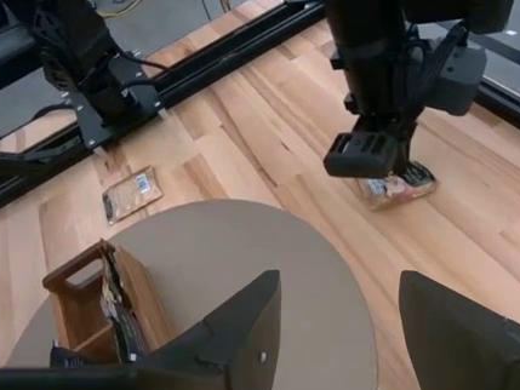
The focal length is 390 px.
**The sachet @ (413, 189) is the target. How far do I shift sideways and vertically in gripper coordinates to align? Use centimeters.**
10 cm to the right / 5 cm down

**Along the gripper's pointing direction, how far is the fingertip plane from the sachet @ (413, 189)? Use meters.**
0.29 m

